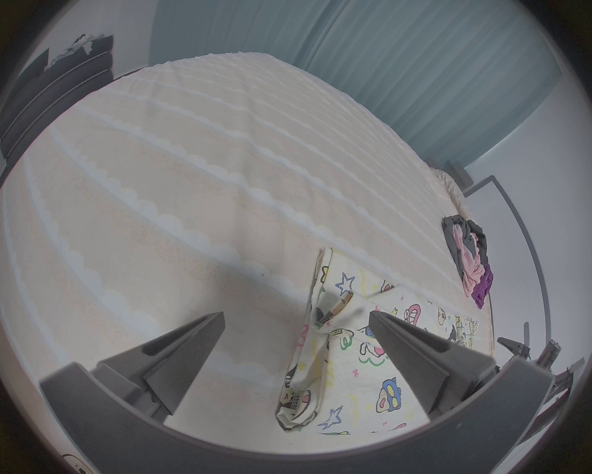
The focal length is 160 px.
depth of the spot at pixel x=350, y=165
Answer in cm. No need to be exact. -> 29 centimetres
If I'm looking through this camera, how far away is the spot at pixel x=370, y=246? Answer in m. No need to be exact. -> 0.21 metres
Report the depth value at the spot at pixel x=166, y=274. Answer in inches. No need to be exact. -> 4 inches
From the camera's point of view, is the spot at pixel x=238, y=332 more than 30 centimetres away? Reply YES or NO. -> NO
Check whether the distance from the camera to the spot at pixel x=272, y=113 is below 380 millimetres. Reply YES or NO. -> YES
